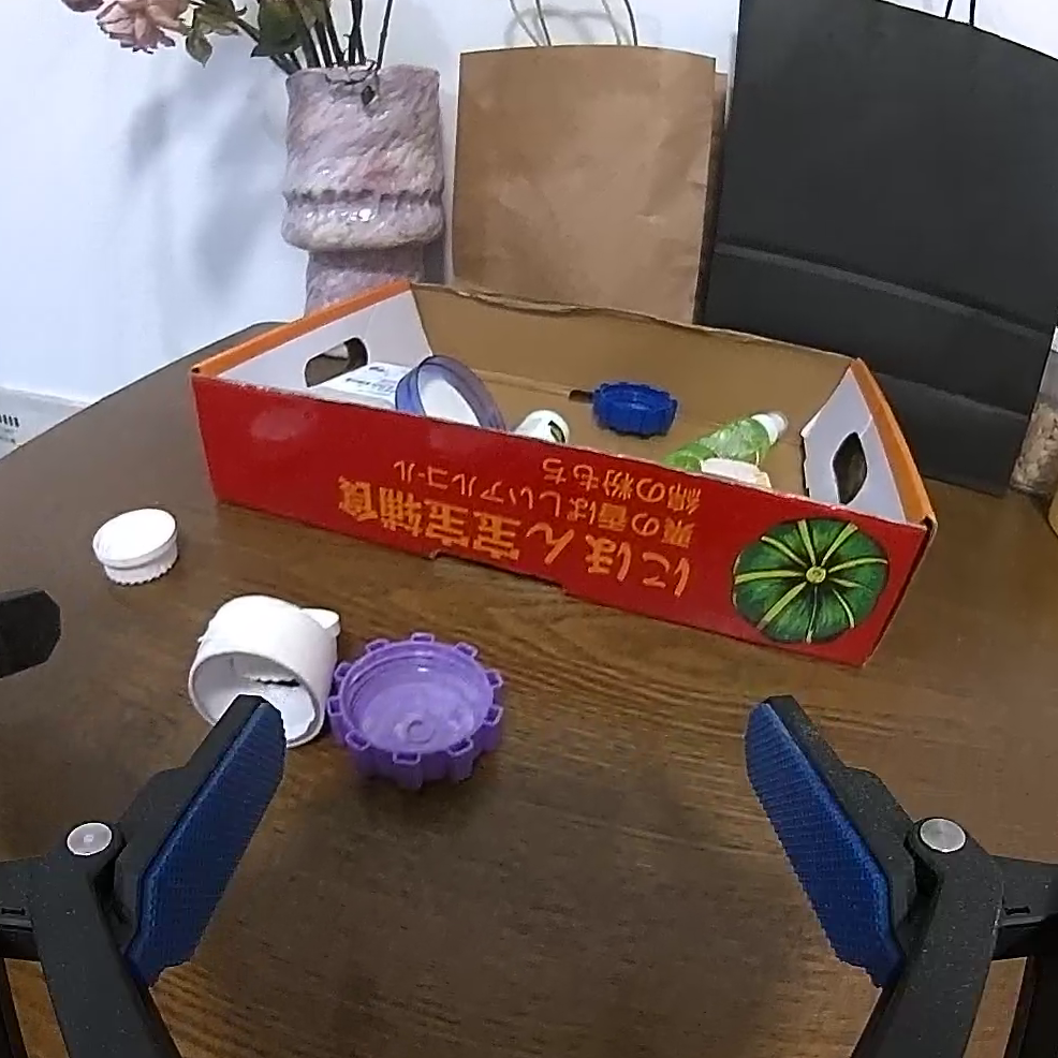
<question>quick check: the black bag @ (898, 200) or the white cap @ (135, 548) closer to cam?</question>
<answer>The white cap sits closer.</answer>
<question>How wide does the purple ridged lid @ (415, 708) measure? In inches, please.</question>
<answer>It measures about 2.0 in.</answer>
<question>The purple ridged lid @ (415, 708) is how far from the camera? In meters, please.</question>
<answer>The camera is 0.193 m from the purple ridged lid @ (415, 708).</answer>
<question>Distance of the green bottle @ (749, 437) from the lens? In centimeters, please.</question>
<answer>Around 35.0 cm.</answer>
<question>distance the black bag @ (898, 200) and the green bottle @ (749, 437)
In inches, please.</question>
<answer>Around 7.7 in, point to point.</answer>
